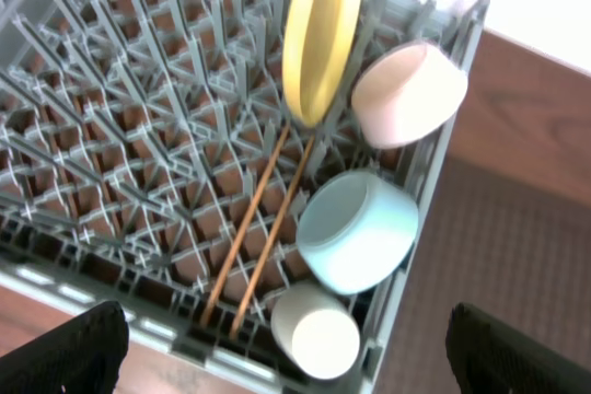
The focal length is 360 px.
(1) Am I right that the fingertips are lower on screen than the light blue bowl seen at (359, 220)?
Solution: yes
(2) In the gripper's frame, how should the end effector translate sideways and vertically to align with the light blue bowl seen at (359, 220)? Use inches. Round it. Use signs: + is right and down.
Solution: [2, 3]
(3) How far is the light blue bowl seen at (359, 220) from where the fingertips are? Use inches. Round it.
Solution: 8
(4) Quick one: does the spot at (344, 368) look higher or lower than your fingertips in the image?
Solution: lower
